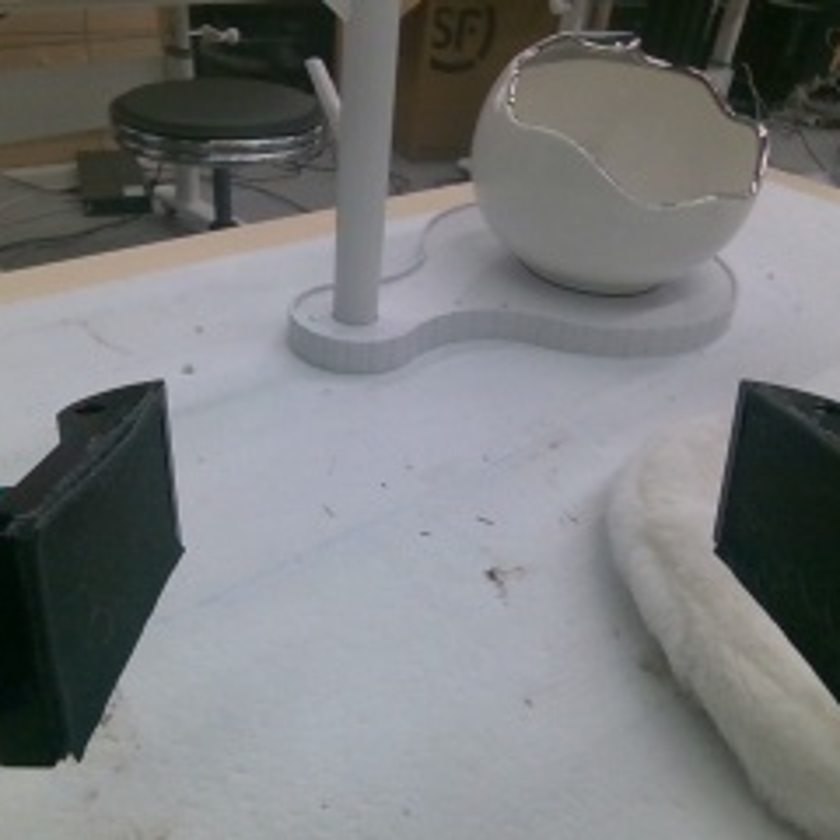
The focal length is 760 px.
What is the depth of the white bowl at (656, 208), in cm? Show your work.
True span ≈ 12.4 cm
Edge pixels: (486, 100), (728, 235)
Span in the image = √((728 − 486)² + (235 − 100)²) = 277 px
Distance = focal length × true span ÷ span in the image = 760 × 12.4 ÷ 277 = 34.0 cm
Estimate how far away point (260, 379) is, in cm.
31.4
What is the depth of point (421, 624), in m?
0.217
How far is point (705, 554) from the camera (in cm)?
21.3
